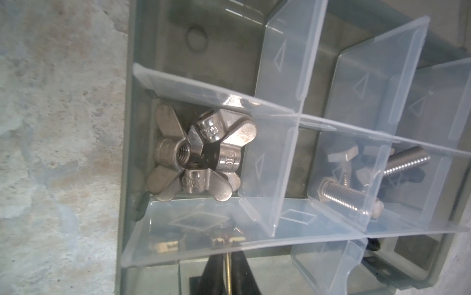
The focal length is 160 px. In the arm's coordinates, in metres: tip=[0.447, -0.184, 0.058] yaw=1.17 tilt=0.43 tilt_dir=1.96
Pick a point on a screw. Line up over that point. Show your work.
Screw: at (412, 158)
Going straight down, the gripper lands at: (208, 213)
Error right in the image ~ 0.164 m
Error up in the image ~ 0.042 m
Image right, in the arm's axes = (cos(yaw), sin(yaw)) = (cos(1.17), sin(1.17)) = (0.390, 0.921)
Image up, in the arm's axes = (-sin(yaw), cos(yaw)) = (-0.921, 0.390)
Move = error right * image right + error up * image up = 0.164 * (0.390, 0.921) + 0.042 * (-0.921, 0.390) = (0.025, 0.167) m
Goal = tip + move = (0.447, -0.184) + (0.025, 0.167) = (0.472, -0.017) m
Distance to move = sqrt(0.025**2 + 0.167**2) = 0.169 m
Lined up to begin with (within 0.02 m)? 0.169 >= 0.02, so no
